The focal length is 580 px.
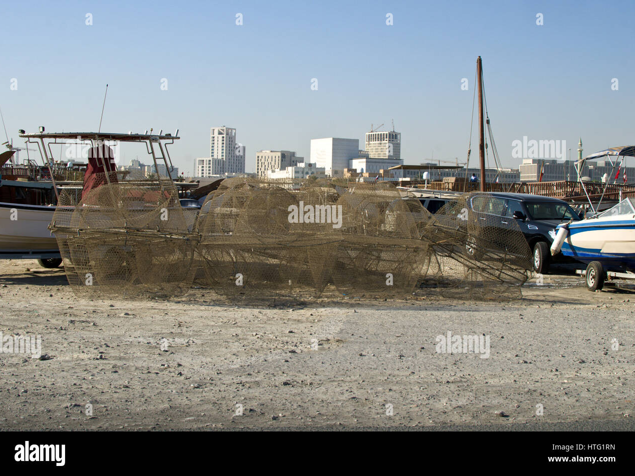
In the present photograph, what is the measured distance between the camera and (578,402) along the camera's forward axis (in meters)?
5.11

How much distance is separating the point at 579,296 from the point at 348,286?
14.3 feet

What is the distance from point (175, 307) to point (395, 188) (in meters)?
4.19

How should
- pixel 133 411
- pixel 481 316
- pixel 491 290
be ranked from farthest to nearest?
pixel 491 290, pixel 481 316, pixel 133 411

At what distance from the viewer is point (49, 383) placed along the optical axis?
534cm

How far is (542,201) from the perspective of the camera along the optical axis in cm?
1439

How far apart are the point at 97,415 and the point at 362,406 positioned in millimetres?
2142

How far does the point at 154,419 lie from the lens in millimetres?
4514

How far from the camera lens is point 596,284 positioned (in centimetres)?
1097

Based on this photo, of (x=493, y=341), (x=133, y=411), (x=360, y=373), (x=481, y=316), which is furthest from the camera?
(x=481, y=316)

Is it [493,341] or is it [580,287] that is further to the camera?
[580,287]

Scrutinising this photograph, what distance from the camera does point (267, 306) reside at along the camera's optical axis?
916 cm

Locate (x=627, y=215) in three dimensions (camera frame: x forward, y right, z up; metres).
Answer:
(10.74, 5.70, 0.41)

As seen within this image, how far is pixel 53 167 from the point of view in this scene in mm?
12047

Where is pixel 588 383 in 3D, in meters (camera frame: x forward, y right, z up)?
(5.66, 2.63, -1.41)

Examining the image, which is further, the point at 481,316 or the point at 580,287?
the point at 580,287

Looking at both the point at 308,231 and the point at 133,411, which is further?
the point at 308,231

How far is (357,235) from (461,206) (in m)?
2.67

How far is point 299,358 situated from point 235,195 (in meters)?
3.96

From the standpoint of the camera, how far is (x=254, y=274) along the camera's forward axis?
957cm

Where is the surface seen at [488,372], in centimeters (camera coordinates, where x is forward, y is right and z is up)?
(595, 175, -137)

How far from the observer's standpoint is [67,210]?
9670 millimetres

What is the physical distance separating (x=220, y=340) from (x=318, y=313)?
2037 millimetres
